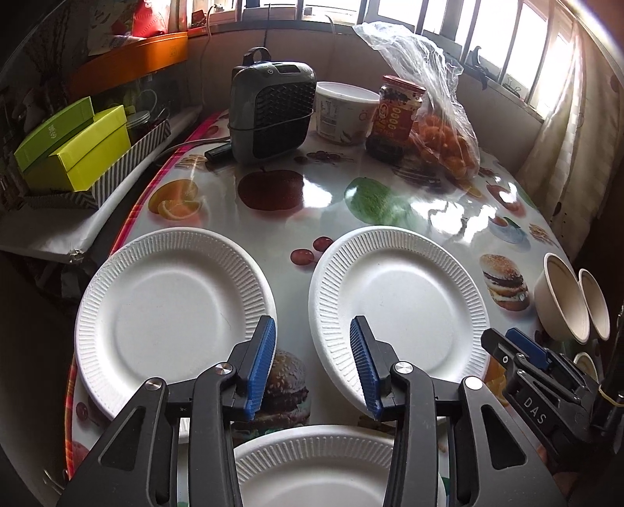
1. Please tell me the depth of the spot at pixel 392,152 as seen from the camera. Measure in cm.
32.8 cm
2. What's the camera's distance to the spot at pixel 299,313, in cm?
18.1 cm
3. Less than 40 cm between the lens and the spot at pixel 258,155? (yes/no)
yes
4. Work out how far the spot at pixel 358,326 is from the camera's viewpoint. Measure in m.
0.108 m
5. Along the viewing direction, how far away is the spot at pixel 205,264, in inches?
7.3 in
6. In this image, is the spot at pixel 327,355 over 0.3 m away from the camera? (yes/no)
no
